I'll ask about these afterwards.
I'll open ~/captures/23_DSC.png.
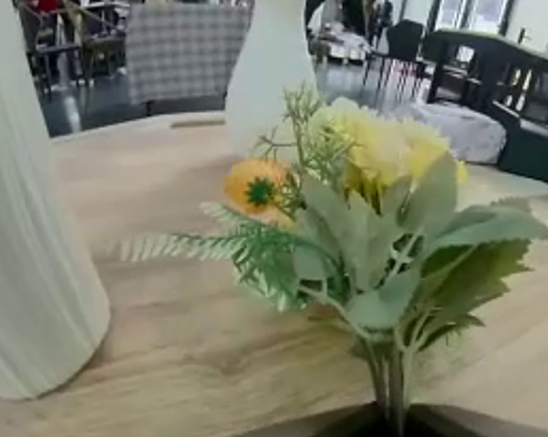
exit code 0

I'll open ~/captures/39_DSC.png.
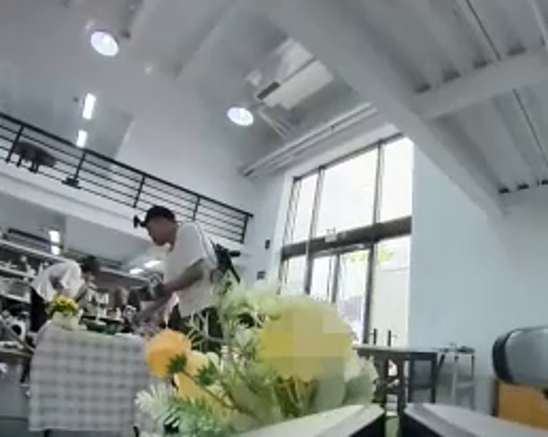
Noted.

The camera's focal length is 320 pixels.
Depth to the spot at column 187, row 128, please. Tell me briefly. It's about 722 centimetres away.
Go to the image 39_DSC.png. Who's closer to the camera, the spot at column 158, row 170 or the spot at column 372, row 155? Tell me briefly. The spot at column 372, row 155 is nearer.
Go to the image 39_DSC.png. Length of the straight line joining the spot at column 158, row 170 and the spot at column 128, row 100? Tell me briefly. It comes to 153 centimetres.
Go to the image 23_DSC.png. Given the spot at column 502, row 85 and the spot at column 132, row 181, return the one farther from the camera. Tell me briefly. The spot at column 502, row 85.
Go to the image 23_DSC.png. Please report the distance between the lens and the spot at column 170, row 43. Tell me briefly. 170 centimetres from the camera.
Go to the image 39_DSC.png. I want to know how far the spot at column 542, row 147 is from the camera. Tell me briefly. The depth is 223 centimetres.
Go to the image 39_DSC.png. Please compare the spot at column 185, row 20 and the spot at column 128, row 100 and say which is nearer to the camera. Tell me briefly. Going with the spot at column 185, row 20.
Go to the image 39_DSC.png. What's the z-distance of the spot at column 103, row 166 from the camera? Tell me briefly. It's 636 centimetres away.
